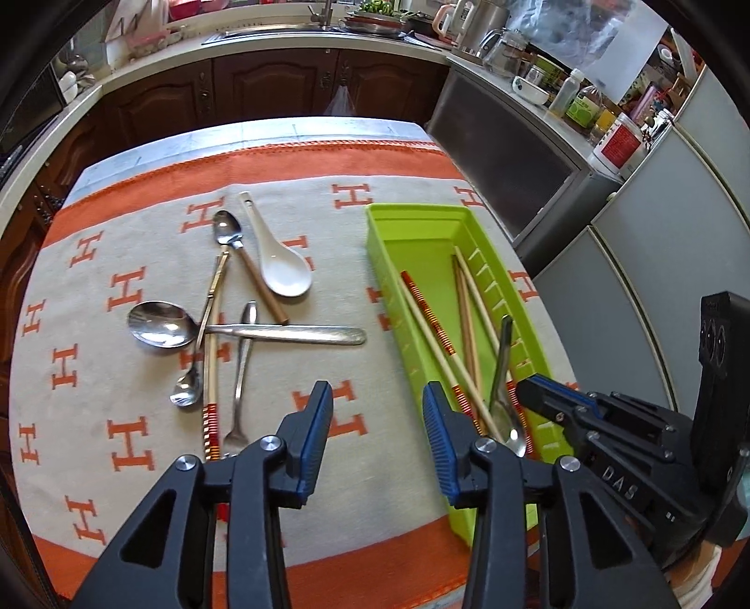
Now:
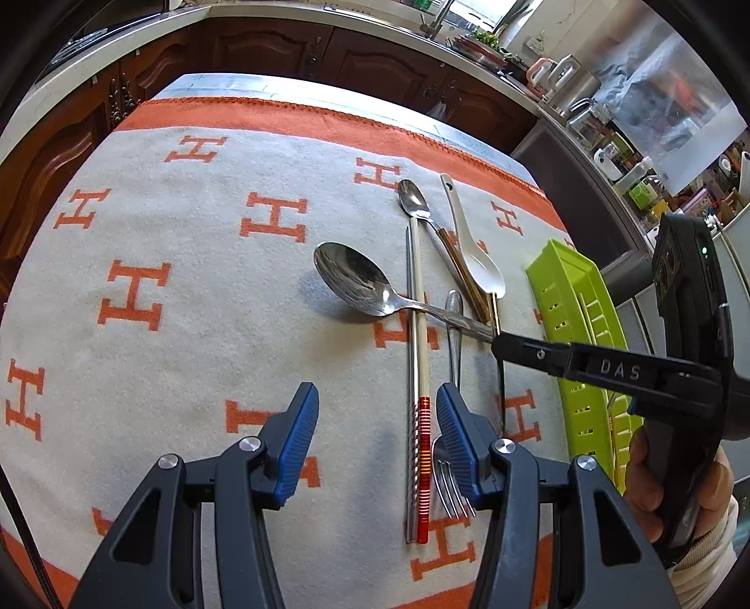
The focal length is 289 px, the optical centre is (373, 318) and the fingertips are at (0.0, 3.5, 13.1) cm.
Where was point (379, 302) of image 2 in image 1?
[173, 337]
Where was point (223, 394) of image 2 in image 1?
[105, 416]
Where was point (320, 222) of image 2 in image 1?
[151, 282]
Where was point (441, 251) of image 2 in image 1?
[247, 266]
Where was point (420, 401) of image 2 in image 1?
[208, 407]
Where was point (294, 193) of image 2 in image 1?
[138, 263]
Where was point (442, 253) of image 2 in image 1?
[247, 268]
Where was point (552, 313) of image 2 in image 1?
[385, 287]
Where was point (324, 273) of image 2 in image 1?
[133, 329]
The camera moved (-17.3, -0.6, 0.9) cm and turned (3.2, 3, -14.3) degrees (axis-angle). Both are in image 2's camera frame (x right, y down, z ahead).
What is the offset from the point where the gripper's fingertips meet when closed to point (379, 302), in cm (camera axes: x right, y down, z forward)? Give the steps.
In image 1: (173, 337)
Lens distortion: too large to triangulate
Depth ~ 17.3 cm
Right of the camera = (x - centre x) * depth / focal length = (379 - 373) * 17.3 / 289 = 0.4 cm
Down from the camera = (y - centre y) * depth / focal length = (302 - 318) * 17.3 / 289 = -1.0 cm
From the fingertips = (right, down, depth) - fingertips = (0.4, -1.0, 17.3) - (0.0, 3.5, 13.1) = (0.4, -4.5, 4.2) cm
Would the fingertips close on that exact spot? no
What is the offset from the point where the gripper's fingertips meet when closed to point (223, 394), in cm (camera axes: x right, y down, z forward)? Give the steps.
In image 1: (105, 416)
Lens distortion: too large to triangulate
Depth ~ 12.8 cm
Right of the camera ~ -7.6 cm
Down from the camera ~ 3.9 cm
From the fingertips = (right, down, depth) - fingertips = (-7.6, 3.9, 12.8) - (0.0, 3.5, 13.1) = (-7.6, 0.4, -0.3) cm
Would the fingertips close on that exact spot? no
